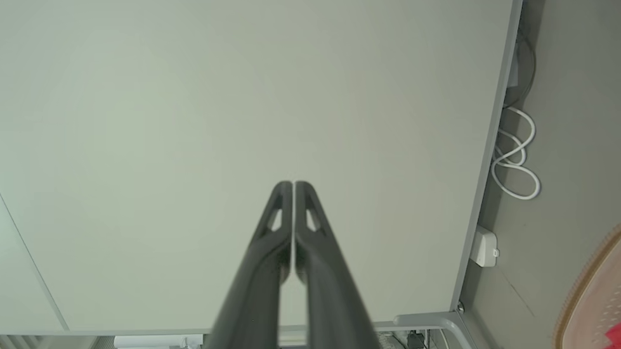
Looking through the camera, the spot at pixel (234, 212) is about seventy-three centimetres away.
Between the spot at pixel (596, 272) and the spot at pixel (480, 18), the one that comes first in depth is the spot at pixel (596, 272).
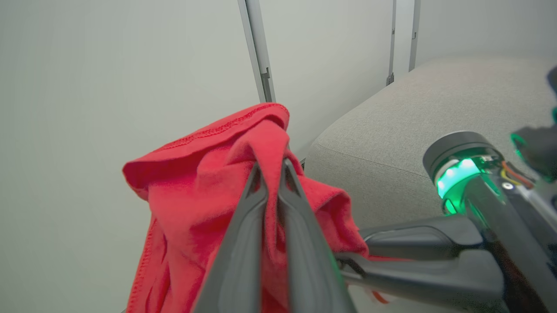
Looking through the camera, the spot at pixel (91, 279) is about forty-five centimetres away.
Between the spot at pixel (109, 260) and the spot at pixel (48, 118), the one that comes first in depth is the spot at pixel (48, 118).
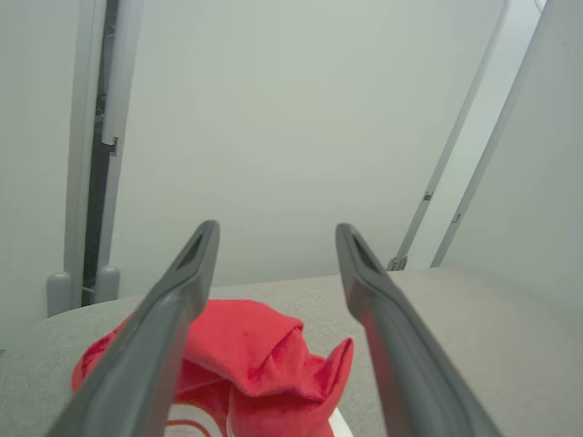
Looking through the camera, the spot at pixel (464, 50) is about ninety-four centimetres away.
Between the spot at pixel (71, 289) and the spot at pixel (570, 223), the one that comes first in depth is the spot at pixel (71, 289).
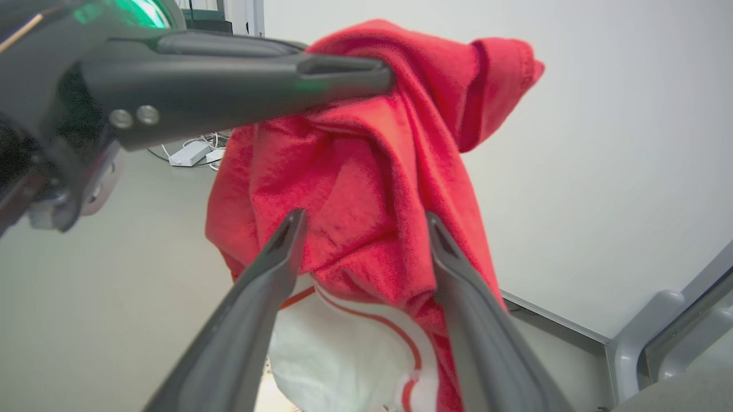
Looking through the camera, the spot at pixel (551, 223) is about fifty-one centimetres away.
